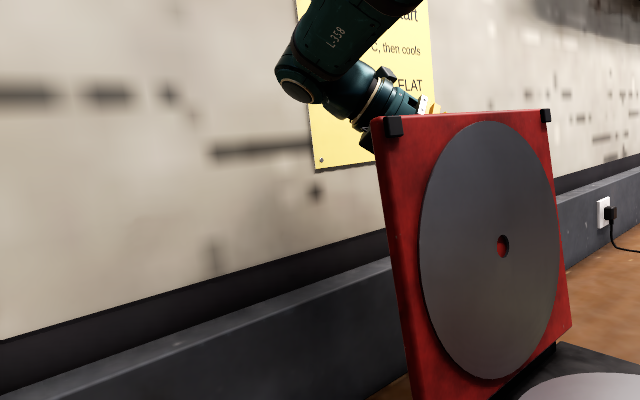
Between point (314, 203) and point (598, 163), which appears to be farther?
point (598, 163)

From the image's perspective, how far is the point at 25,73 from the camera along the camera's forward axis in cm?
36.2

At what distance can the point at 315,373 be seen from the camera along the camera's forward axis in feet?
1.686

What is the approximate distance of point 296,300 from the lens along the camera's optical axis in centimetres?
50.4

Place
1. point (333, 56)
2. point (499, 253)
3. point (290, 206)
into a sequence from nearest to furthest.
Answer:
point (333, 56) < point (499, 253) < point (290, 206)

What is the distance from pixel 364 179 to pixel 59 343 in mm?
459

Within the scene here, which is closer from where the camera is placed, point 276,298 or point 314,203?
point 276,298

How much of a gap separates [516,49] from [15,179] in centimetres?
100.7

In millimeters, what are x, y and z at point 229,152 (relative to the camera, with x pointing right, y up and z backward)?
(-118, 62, -486)

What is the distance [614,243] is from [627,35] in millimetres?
815

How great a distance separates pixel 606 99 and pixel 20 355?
163.1cm

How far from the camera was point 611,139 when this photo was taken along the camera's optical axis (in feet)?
4.286

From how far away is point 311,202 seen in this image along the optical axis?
565 mm

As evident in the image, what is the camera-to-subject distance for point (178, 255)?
17.82 inches

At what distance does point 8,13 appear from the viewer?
0.353 m

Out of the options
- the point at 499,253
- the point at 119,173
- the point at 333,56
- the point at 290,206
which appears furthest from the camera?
the point at 290,206

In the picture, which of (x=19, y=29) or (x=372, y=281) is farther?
(x=372, y=281)

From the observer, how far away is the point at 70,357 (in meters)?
0.393

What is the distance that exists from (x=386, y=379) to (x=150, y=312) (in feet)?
1.241

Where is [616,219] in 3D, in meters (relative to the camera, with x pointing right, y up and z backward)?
(0.960, -0.063, -1.208)

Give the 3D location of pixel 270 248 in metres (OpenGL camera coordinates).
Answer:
(-0.070, -0.068, -0.527)

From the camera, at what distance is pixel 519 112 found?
0.497m

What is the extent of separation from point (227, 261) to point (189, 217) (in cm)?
7.7
